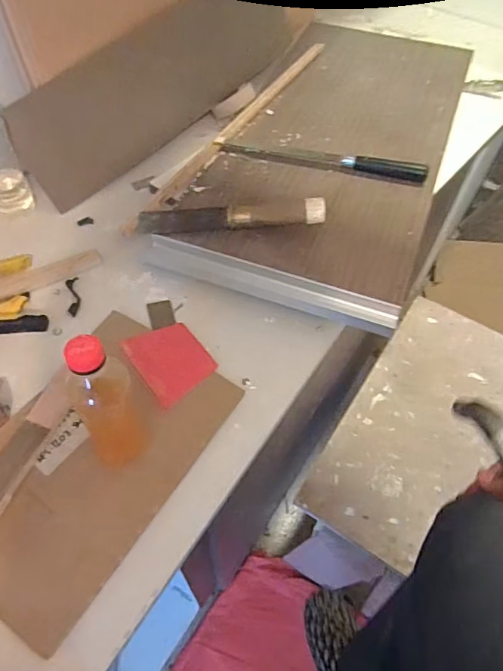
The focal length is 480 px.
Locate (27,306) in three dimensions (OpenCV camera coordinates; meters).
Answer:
(-0.288, -0.037, 0.623)

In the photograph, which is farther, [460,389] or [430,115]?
[460,389]

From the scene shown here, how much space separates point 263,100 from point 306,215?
1.069ft

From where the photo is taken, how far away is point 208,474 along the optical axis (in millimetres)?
514

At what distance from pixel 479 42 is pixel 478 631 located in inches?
46.60

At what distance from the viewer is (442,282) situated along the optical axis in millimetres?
1813

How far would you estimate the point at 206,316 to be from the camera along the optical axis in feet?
2.12

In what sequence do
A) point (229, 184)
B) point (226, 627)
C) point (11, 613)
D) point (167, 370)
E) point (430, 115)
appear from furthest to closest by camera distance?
point (226, 627)
point (430, 115)
point (229, 184)
point (167, 370)
point (11, 613)

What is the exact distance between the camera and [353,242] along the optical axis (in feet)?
2.16

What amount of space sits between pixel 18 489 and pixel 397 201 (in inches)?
23.70

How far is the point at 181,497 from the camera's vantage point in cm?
49.8

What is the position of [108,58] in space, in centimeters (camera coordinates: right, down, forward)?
(-21.7, -41.9, 73.4)

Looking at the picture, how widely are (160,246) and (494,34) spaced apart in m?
0.98

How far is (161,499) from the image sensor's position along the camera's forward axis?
1.664 ft

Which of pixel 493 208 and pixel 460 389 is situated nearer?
pixel 460 389

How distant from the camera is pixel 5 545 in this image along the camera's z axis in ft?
1.53

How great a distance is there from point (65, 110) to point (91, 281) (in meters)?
0.28

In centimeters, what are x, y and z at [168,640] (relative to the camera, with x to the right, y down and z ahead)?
(-18.5, 67.6, 107.6)

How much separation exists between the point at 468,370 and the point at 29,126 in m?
0.96

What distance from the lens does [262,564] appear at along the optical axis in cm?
125.0

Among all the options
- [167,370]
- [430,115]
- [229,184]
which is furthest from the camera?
[430,115]

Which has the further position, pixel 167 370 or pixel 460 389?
pixel 460 389

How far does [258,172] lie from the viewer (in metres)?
0.74
